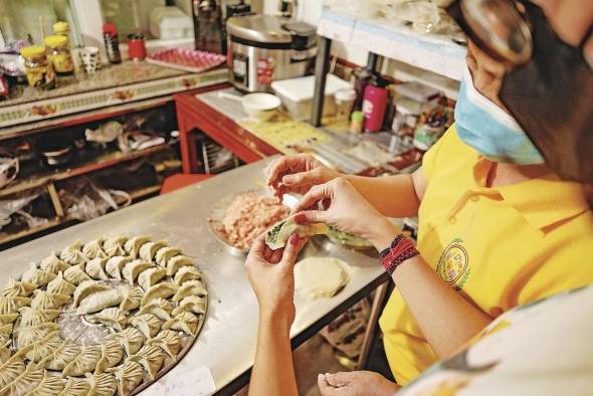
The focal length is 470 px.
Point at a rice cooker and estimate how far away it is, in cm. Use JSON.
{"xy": [268, 50], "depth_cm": 156.7}
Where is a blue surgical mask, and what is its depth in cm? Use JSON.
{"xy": [491, 128], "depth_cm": 62.7}
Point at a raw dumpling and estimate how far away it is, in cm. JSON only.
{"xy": [100, 302], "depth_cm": 86.3}
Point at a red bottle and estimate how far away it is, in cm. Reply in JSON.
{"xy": [374, 107], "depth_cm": 148.8}
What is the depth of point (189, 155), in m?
1.823
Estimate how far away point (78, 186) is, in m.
1.793
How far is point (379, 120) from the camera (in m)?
1.518
